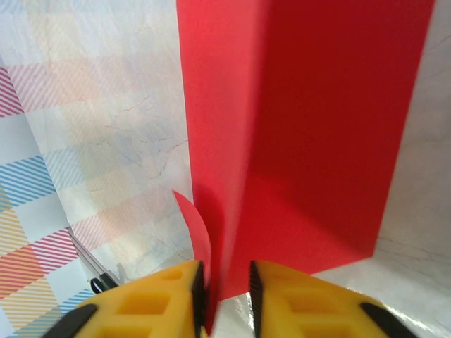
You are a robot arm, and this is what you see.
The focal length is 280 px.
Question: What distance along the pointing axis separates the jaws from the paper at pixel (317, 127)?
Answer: 1.7 cm

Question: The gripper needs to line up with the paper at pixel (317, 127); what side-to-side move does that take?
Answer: right 2.9 cm

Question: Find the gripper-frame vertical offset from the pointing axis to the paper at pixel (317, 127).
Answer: up 4.6 cm

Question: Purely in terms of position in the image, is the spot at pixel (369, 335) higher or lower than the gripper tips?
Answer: lower

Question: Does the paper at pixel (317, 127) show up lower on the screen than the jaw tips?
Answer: no

